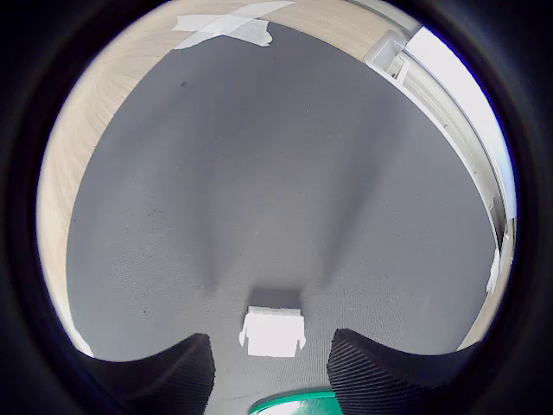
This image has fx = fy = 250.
Estimate how far from the lens the dark mat located at (x=259, y=172) is.
[A] 5.3 cm
[B] 10.8 cm
[C] 22.2 cm
[B] 10.8 cm
Report the depth value at the white terminal located at (x=275, y=333).
[A] 4.6 cm
[B] 2.2 cm
[C] 9.7 cm
[C] 9.7 cm
What's the straight distance from the white terminal located at (x=275, y=333) over to point (x=144, y=209)?
[A] 8.6 cm
[B] 16.8 cm
[A] 8.6 cm
